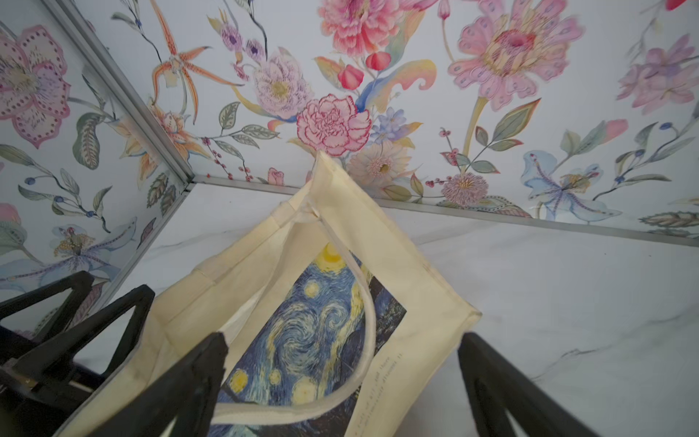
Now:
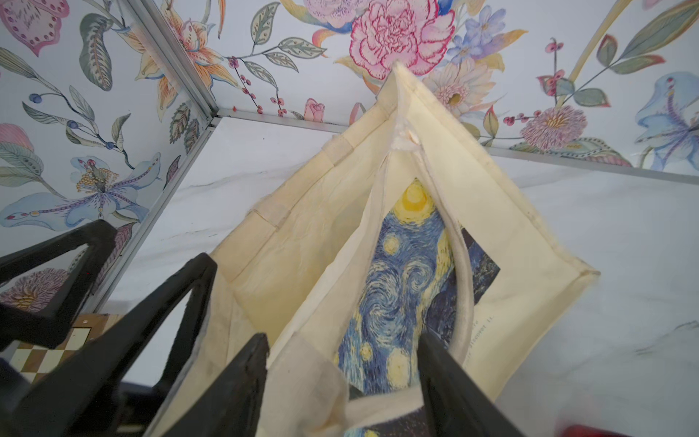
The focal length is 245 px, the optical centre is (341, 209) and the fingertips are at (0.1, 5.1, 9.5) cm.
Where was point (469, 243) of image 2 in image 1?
[378, 289]
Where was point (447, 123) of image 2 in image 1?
[359, 195]
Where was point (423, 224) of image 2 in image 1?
[339, 272]
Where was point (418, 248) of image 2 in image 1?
[336, 292]
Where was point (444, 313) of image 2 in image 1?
[358, 349]
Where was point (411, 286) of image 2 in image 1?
[328, 324]
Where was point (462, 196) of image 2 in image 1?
[372, 252]
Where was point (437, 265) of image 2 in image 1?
[351, 307]
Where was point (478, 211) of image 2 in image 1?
[385, 263]
